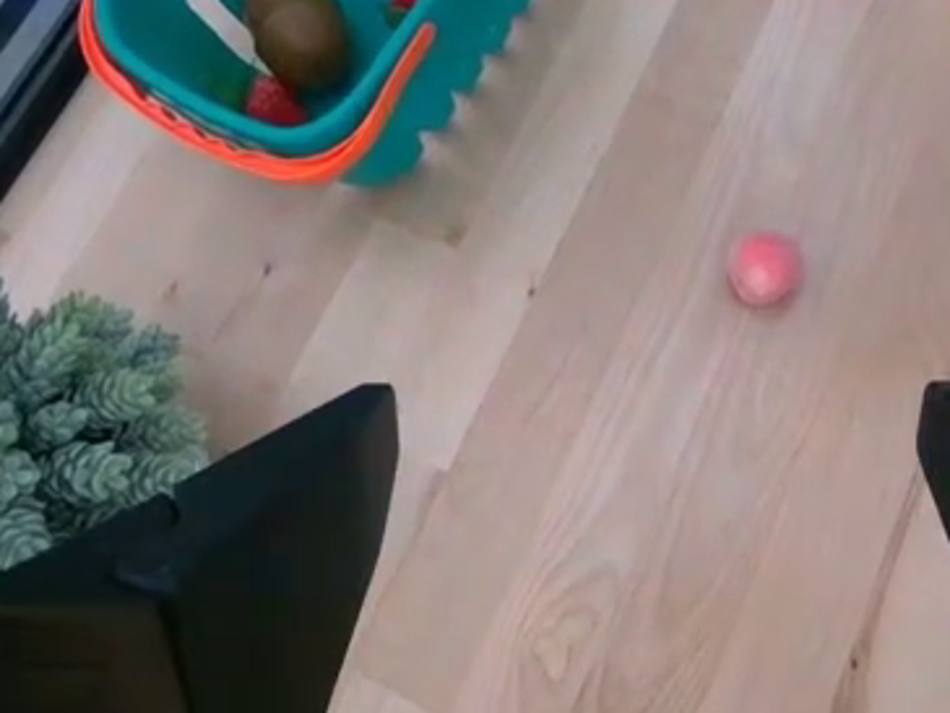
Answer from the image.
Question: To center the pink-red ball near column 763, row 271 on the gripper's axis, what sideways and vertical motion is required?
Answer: Right by 66mm; down by 67mm.

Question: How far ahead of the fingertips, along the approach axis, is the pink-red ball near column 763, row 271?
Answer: 254mm.

